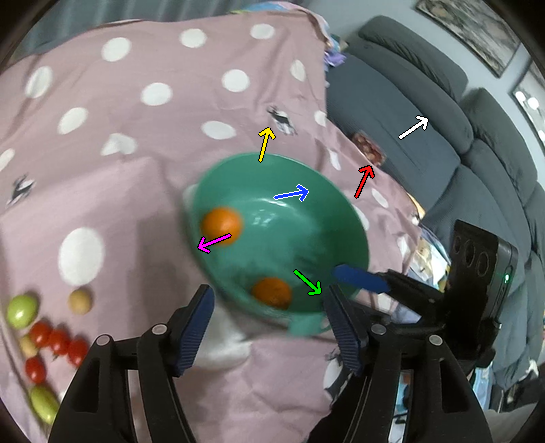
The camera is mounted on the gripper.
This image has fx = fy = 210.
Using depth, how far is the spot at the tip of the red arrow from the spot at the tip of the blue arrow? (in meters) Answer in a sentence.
The real-world distance between the spot at the tip of the red arrow and the spot at the tip of the blue arrow is approximately 0.403 m.
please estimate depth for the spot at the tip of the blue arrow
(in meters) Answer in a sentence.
The estimated depth of the spot at the tip of the blue arrow from the camera is 0.298 m.
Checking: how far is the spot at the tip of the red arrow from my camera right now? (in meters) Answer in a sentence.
The distance from the camera to the spot at the tip of the red arrow is 0.577 m.
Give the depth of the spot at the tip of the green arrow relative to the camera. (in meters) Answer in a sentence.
The z-distance from the camera to the spot at the tip of the green arrow is 0.259 m.
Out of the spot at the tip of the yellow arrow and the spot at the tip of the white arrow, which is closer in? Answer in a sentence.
Between the spot at the tip of the yellow arrow and the spot at the tip of the white arrow, the one that comes first in depth is the spot at the tip of the yellow arrow.
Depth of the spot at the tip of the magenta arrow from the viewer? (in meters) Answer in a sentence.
The spot at the tip of the magenta arrow lies at roughly 0.163 m from the camera.
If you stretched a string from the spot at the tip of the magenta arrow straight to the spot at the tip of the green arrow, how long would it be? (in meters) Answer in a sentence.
Going straight from the spot at the tip of the magenta arrow to the spot at the tip of the green arrow covers 0.167 m.
